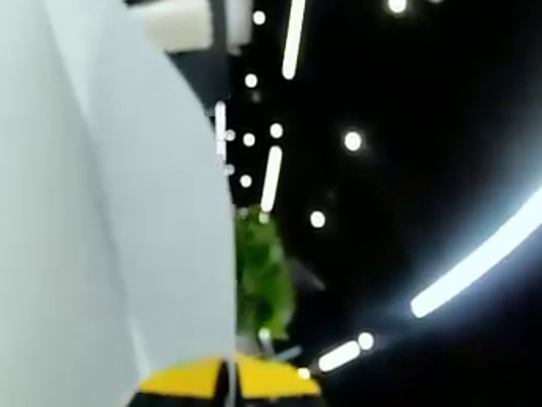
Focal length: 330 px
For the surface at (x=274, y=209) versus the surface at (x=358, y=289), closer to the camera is the surface at (x=358, y=289).
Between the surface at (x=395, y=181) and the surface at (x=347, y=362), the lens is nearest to the surface at (x=395, y=181).
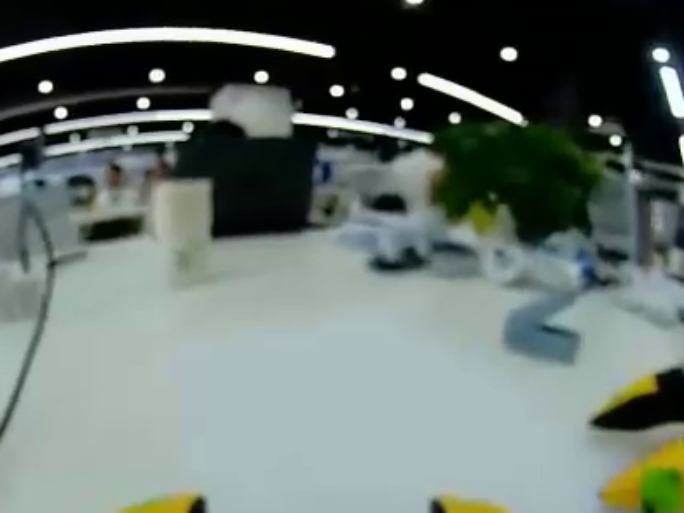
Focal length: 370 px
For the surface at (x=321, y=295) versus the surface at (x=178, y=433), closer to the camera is the surface at (x=178, y=433).
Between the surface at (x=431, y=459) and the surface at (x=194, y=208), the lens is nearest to the surface at (x=431, y=459).
